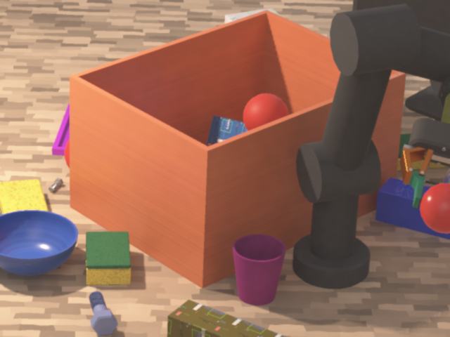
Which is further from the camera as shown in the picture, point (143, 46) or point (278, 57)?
point (143, 46)

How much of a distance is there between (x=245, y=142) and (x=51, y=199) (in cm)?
40.3

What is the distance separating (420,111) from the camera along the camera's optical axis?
305.1cm

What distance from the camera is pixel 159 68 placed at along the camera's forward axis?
107.79 inches

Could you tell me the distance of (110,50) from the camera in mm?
3238

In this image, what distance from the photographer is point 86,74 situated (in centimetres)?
263.6

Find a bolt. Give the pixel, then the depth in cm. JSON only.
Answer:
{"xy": [101, 315], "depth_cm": 241.0}

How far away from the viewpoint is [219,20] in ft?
11.08

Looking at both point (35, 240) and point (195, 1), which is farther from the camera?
point (195, 1)

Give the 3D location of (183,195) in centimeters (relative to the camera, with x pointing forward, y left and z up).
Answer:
(250.5, 5.7, -3.8)

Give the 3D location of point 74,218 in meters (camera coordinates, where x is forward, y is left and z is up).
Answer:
(2.699, 0.226, -0.075)

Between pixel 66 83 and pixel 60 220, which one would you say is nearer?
pixel 60 220

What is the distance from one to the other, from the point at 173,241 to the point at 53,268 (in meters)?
0.17

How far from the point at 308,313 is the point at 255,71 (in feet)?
1.78

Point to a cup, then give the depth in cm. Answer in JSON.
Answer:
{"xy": [258, 267], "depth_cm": 246.4}

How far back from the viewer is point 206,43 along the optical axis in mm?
2789

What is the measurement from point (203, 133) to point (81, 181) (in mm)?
265

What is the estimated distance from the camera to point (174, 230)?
8.357ft

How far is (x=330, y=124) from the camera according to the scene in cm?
244.2
